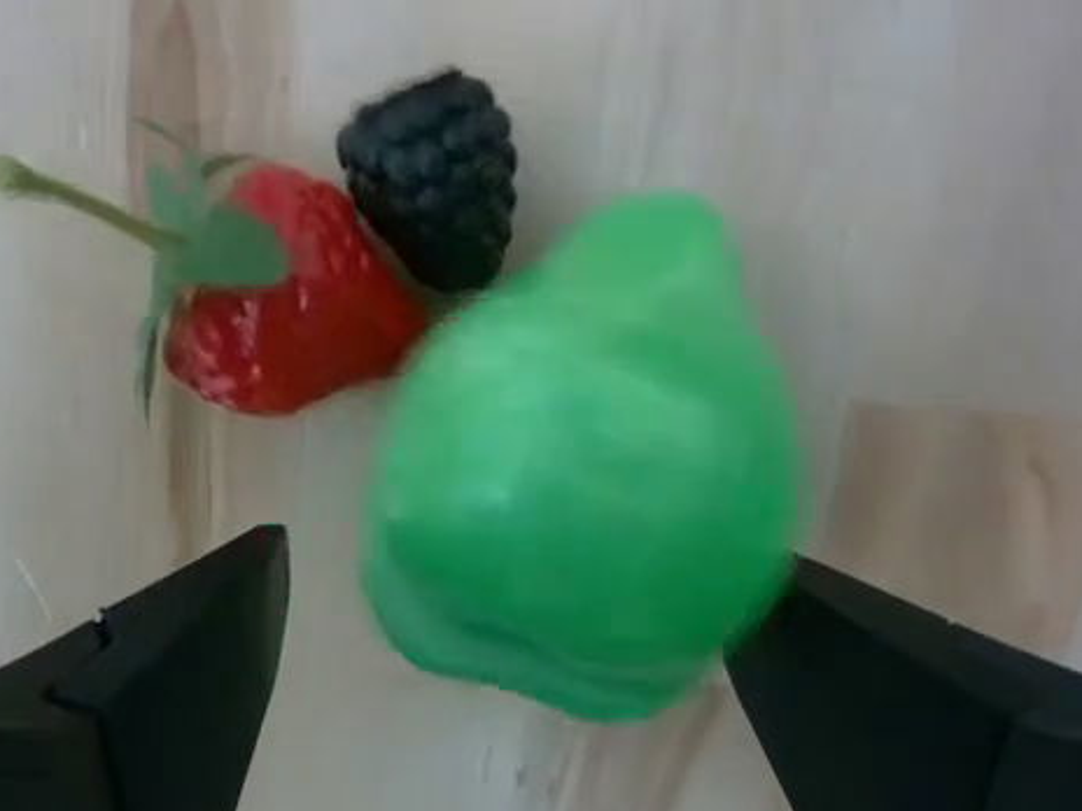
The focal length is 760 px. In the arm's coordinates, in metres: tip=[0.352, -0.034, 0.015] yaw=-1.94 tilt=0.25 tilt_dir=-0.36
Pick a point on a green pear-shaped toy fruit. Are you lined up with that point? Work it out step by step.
Green pear-shaped toy fruit: at (581, 504)
Going straight down, the gripper lands at: (500, 558)
Error right in the image ≈ 0.005 m
Error up in the image ≈ 0.015 m
Image right, in the arm's axes = (cos(yaw), sin(yaw)) = (cos(-1.94), sin(-1.94)) = (-0.361, -0.933)
Image up, in the arm's axes = (-sin(yaw), cos(yaw)) = (0.933, -0.361)
Move = error right × image right + error up × image up = 0.005 × (-0.361, -0.933) + 0.015 × (0.933, -0.361) = (0.012, -0.010) m
Target = tip + move = (0.352, -0.034) + (0.012, -0.010) = (0.364, -0.044) m
Length of the move = √(0.012² + (-0.010)²) = 0.016 m
Lined up (within 0.02 m)? 0.016 < 0.02, so yes
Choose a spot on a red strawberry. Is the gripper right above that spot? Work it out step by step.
Red strawberry: at (276, 346)
Going straight down, the gripper lands at: (500, 558)
Error right in the image ≈ -0.029 m
Error up in the image ≈ 0.031 m
Image right, in the arm's axes = (cos(yaw), sin(yaw)) = (cos(-1.94), sin(-1.94)) = (-0.361, -0.933)
Image up, in the arm's axes = (-sin(yaw), cos(yaw)) = (0.933, -0.361)
Move = error right × image right + error up × image up = -0.029 × (-0.361, -0.933) + 0.031 × (0.933, -0.361) = (0.039, 0.016) m
Target = tip + move = (0.352, -0.034) + (0.039, 0.016) = (0.391, -0.018) m
Length of the move = √(0.039² + 0.016²) = 0.042 m
Lined up (within 0.02 m)? 0.042 ≥ 0.02, so no
